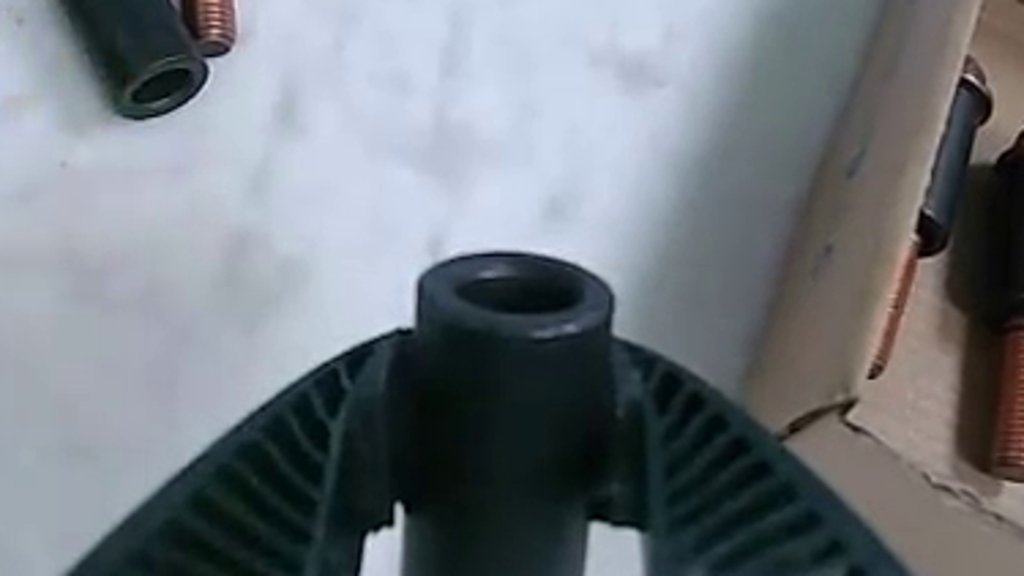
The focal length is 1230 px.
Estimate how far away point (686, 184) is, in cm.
25.1
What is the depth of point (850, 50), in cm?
28.1
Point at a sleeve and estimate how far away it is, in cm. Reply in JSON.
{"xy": [498, 533], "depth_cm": 12.3}
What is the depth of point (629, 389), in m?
0.12
